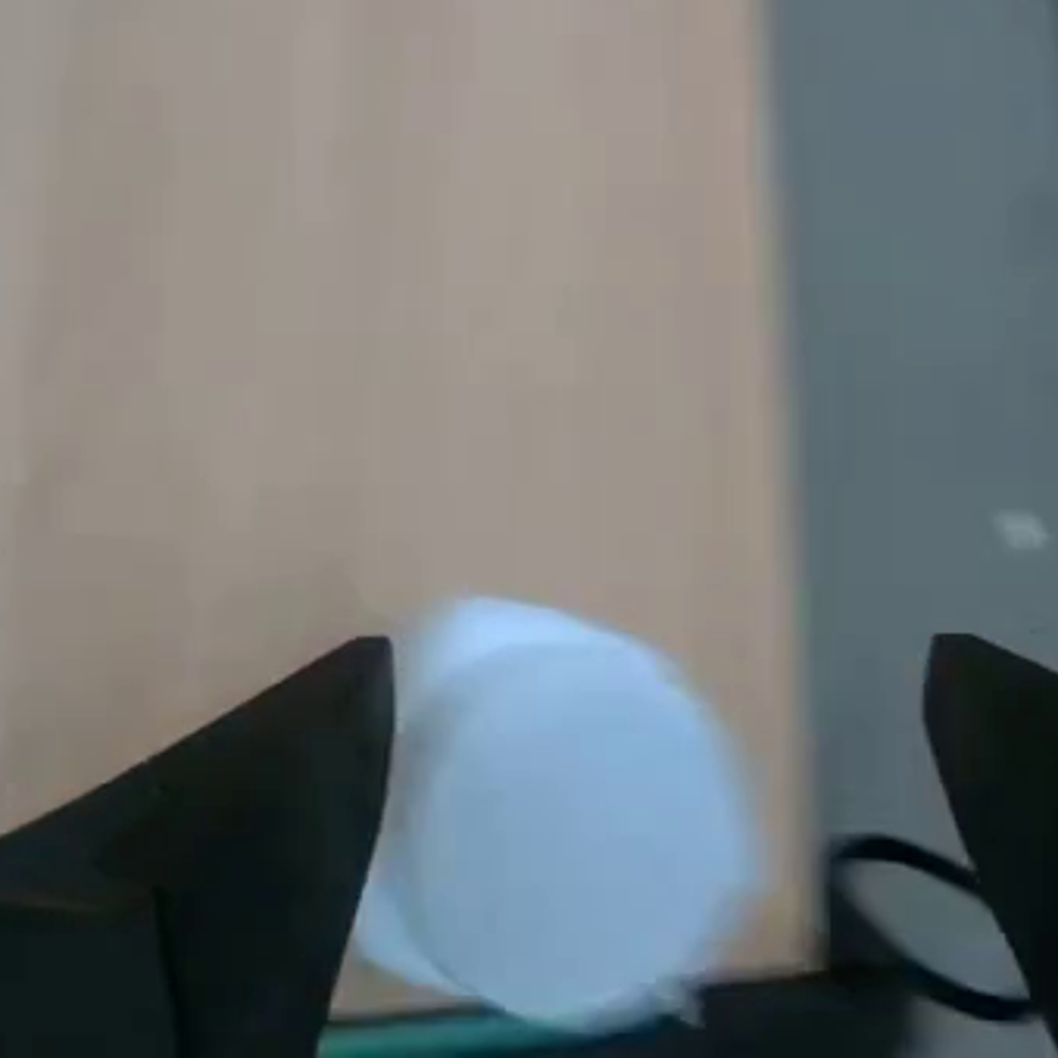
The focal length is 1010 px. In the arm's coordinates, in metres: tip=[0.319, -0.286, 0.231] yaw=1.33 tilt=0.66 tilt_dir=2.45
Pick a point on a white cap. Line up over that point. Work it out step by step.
White cap: pixel (557, 809)
Spot straight below the gripper: (634, 675)
Offset right in the picture: about -0.010 m
Offset up in the picture: about -0.015 m
Picture right, in the arm's axes = (cos(yaw), sin(yaw)) = (cos(1.33), sin(1.33)) = (0.238, 0.971)
Picture up, in the arm's axes = (-sin(yaw), cos(yaw)) = (-0.971, 0.238)
Move = offset right * picture right + offset up * picture up = -0.010 * (0.238, 0.971) + (-0.015) * (-0.971, 0.238) = (0.012, -0.013) m
New position = tip + move = (0.319, -0.286) + (0.012, -0.013) = (0.331, -0.299) m
Distance to move = sqrt(0.012^2 + (-0.013)^2) = 0.018 m
Lined up to begin with (within 0.02 m)? 0.018 < 0.02, so yes
